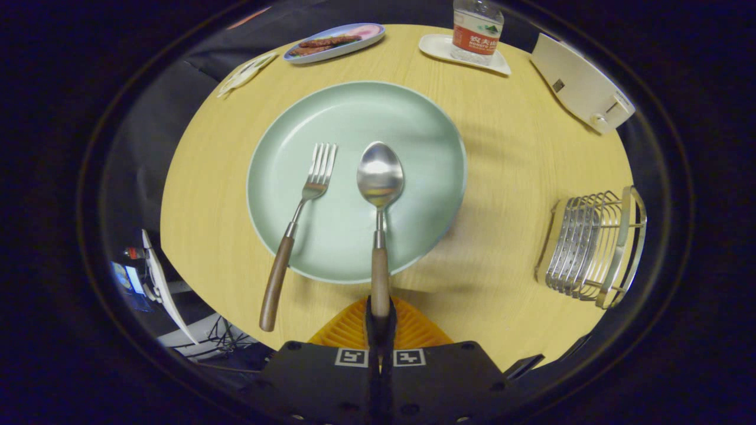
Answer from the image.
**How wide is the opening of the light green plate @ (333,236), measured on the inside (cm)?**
Around 19.3 centimeters.

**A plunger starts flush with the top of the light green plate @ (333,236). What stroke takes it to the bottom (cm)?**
Around 2.0 centimeters.

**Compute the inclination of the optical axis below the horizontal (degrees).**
Around 79 degrees.

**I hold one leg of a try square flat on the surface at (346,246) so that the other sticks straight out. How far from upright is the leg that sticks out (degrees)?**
Around 8 degrees.

